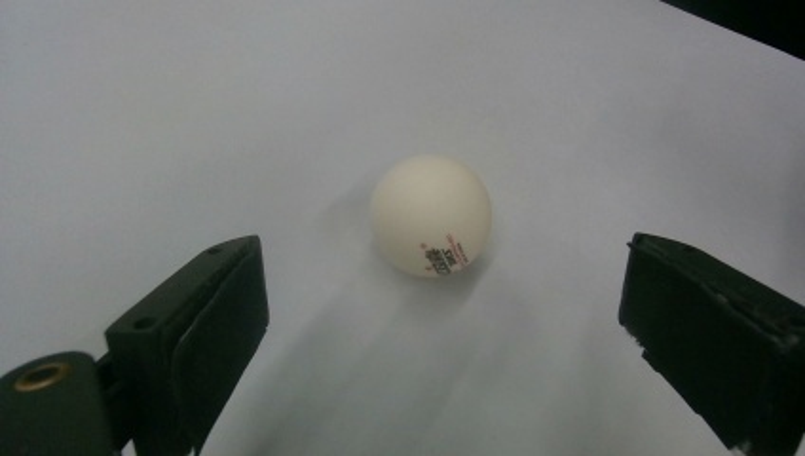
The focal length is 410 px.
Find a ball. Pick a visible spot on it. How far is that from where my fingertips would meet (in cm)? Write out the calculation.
Where the fingertips would meet: pixel (437, 255), depth: about 11.4 cm
Ball: pixel (431, 217), depth: about 11.9 cm
Forward = object depth - fingertip depth = 11.9 - 11.4 = 0.5 cm
Right of the fingertips: about -0.1 cm
Down from the fingertips: about -1.1 cm
Distance = sqrt(forward^2 + right^2 + down^2) = sqrt(0.5^2 + (-0.1)^2 + (-1.1)^2) = 1.2 cm
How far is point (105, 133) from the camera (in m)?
0.16
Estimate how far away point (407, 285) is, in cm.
14.4
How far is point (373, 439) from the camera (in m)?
0.11
